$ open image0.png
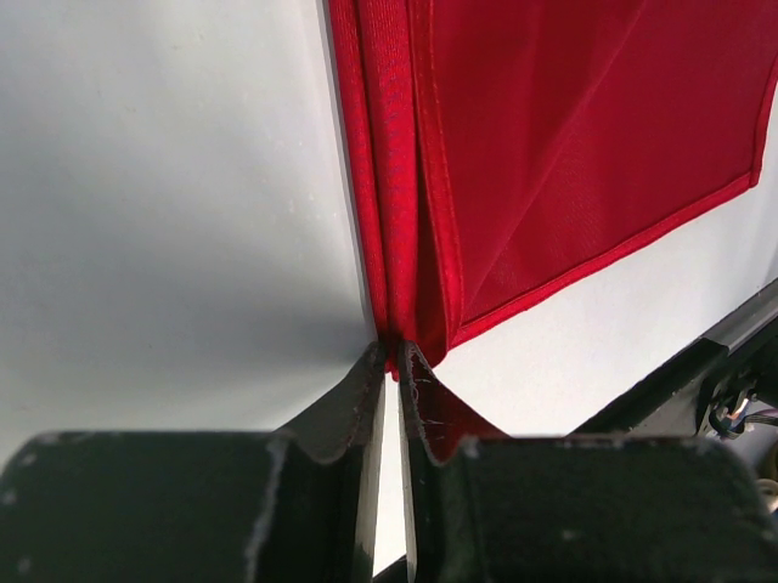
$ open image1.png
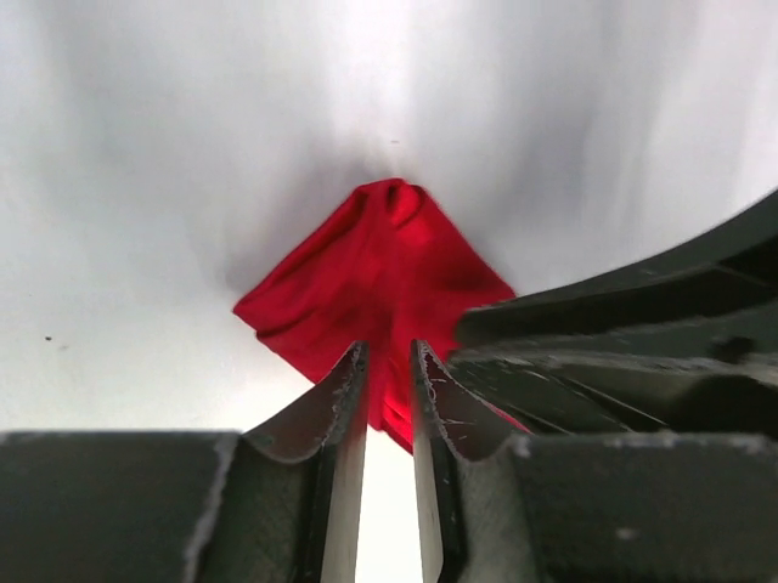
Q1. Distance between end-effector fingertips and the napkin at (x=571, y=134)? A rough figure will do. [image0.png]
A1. 10 cm.

